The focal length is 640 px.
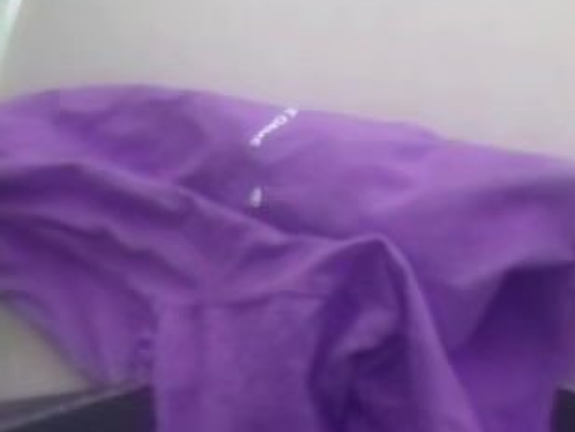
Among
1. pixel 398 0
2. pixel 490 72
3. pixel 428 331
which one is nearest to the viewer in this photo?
pixel 428 331

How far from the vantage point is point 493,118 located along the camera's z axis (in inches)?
11.48

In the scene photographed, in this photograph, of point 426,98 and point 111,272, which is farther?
point 111,272

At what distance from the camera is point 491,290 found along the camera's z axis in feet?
0.815

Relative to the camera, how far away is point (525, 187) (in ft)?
0.786

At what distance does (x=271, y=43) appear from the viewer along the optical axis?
0.406 metres

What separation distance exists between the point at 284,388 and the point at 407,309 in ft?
0.242

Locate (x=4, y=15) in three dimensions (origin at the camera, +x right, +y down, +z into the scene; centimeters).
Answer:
(-37.4, -26.0, 75.5)

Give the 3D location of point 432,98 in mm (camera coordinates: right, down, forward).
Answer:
(73, -60, 318)

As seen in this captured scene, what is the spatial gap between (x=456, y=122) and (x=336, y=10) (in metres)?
0.116

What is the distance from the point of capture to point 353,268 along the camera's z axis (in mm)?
285

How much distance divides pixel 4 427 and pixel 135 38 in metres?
0.501

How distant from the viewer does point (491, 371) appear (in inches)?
10.27

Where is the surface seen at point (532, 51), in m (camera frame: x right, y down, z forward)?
(0.115, -0.080, 0.283)

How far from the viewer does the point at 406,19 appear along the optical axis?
13.26 inches

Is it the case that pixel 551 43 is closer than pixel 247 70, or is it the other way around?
pixel 551 43

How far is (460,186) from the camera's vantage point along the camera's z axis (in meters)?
0.259

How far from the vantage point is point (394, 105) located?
33.3 cm

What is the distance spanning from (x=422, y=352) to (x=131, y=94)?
0.274 m

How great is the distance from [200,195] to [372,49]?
0.129m

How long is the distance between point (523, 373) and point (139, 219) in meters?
0.249

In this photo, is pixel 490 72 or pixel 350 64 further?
pixel 350 64

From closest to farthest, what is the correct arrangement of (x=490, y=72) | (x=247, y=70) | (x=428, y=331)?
(x=428, y=331), (x=490, y=72), (x=247, y=70)
